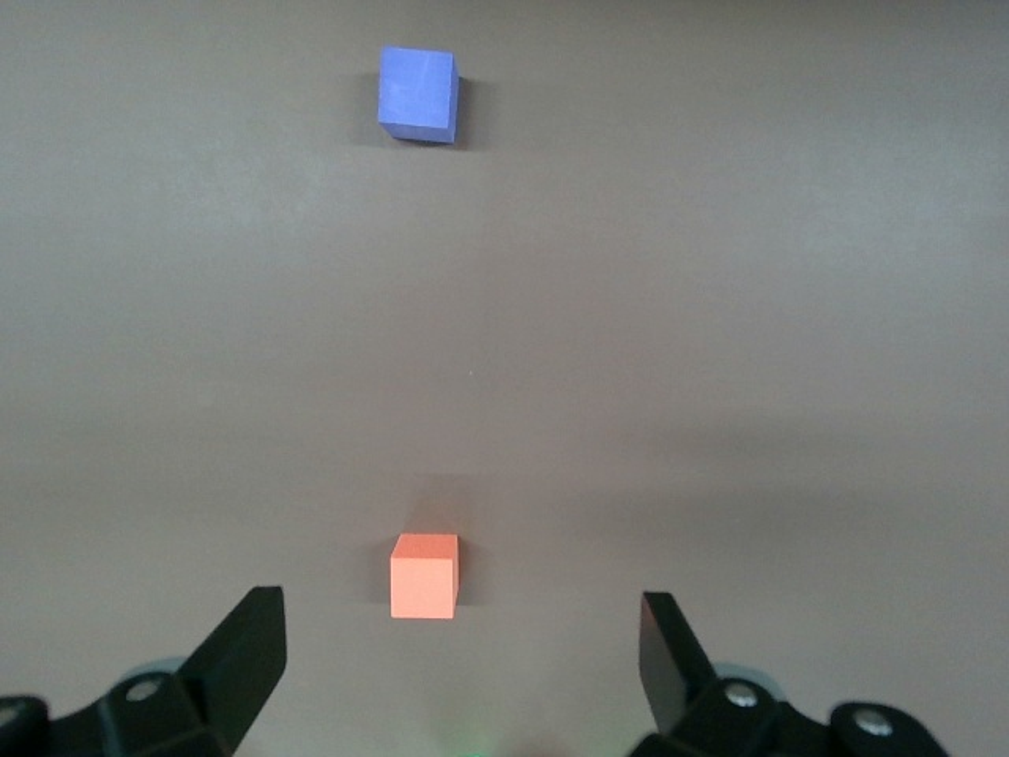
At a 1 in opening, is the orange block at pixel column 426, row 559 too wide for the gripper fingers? Yep.
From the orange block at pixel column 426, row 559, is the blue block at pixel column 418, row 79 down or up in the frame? Up.
